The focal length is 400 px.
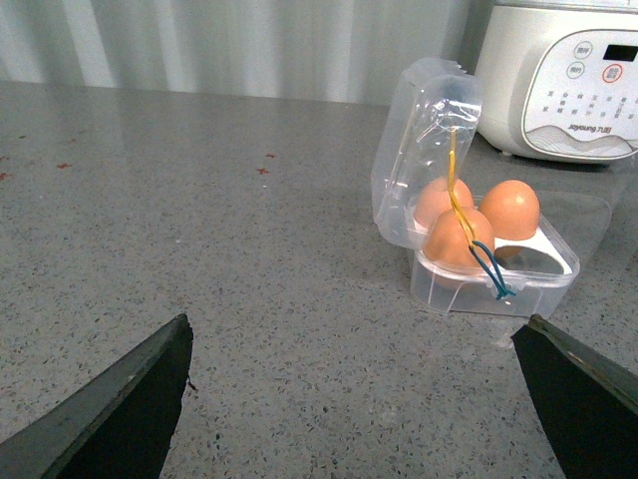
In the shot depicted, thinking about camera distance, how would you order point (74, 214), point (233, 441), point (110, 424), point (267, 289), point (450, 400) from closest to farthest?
point (110, 424)
point (233, 441)
point (450, 400)
point (267, 289)
point (74, 214)

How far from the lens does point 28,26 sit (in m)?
0.704

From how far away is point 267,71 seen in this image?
72.4 centimetres

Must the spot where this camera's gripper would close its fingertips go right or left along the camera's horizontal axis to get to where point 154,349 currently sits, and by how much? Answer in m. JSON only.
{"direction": "left", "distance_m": 0.043}

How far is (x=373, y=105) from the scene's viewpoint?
74.3 cm

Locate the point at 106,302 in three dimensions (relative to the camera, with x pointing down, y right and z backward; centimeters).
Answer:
(3.6, -13.4, -24.9)

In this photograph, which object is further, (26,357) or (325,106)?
(325,106)

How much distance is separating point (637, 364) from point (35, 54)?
0.966 meters

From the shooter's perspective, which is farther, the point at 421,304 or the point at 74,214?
the point at 74,214

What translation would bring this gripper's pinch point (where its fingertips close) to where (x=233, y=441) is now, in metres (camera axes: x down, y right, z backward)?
(0.067, -0.047, -0.076)

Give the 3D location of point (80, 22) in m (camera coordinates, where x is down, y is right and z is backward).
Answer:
(-0.393, -0.420, -0.694)

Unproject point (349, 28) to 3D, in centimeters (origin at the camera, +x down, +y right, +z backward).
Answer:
(-37.3, 5.3, -67.9)

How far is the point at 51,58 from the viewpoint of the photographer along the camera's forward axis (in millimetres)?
731

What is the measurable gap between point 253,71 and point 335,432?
0.688 m

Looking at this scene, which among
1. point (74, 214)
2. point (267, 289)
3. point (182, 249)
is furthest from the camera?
point (74, 214)

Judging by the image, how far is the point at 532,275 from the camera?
9.32 inches

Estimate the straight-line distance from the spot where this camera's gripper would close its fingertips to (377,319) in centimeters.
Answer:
15.2

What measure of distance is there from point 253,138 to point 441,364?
41.3cm

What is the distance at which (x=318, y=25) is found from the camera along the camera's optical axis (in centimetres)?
68.0

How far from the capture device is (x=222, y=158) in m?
0.467

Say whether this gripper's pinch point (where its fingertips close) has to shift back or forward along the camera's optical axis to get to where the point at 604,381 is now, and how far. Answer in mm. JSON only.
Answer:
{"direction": "back", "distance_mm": 28}

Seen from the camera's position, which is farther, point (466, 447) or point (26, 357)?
point (26, 357)

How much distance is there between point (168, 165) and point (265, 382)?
320mm

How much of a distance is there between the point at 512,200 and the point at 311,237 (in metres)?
0.153

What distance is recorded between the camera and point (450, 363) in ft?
0.730

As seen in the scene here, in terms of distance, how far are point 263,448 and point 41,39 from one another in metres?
0.856

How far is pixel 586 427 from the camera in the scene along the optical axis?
0.257ft
